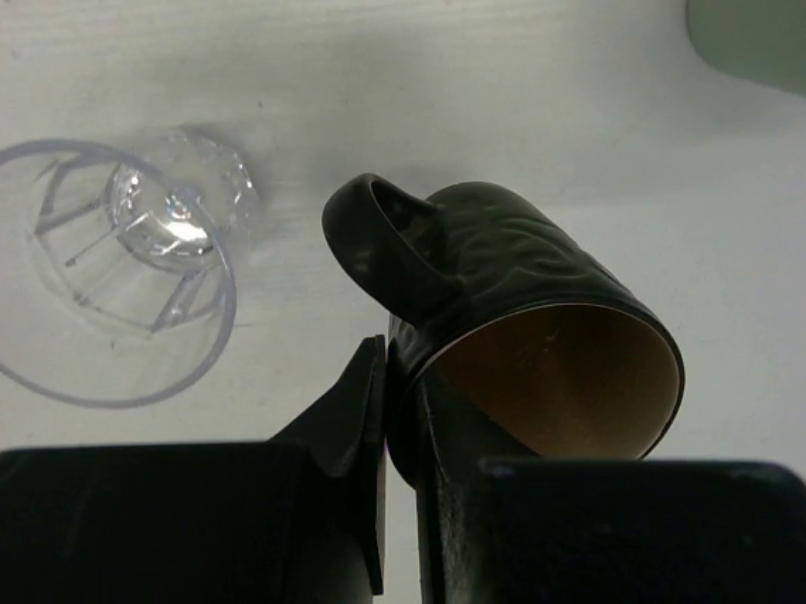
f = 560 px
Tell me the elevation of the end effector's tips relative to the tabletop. Approx. 10.4 centimetres
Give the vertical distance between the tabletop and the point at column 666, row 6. Approx. 0.0 centimetres
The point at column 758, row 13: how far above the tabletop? Approx. 3.5 centimetres
